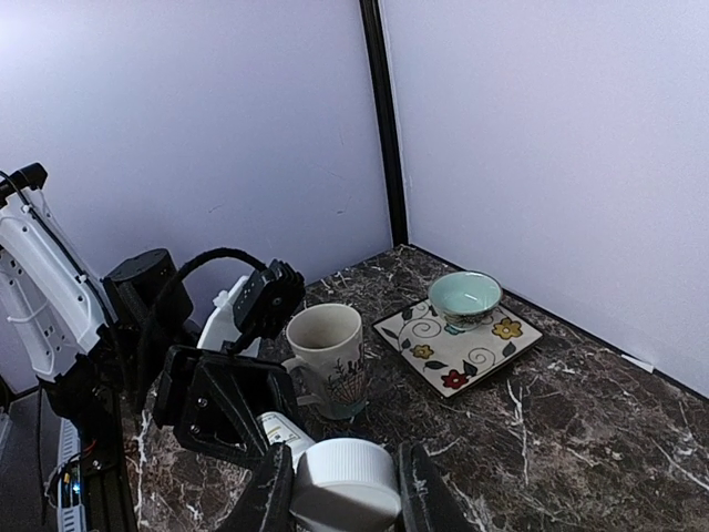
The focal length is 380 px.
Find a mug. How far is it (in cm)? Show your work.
Location: (324, 335)
Edge pixels: (318, 305), (328, 418)
Apparent size = √((328 - 318)² + (418 - 305)²) = 113 px
True size ≈ 15.3 cm
Depth = focal length × true size / apparent size = 380 × 15.3 / 113 = 51.5 cm
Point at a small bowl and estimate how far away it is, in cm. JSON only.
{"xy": [463, 298], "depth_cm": 60.9}
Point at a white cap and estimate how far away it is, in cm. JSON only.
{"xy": [346, 488], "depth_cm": 7.7}
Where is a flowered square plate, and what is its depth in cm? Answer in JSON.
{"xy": [454, 359], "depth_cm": 53.7}
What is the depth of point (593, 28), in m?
0.365
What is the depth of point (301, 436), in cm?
20.8
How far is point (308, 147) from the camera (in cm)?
76.8
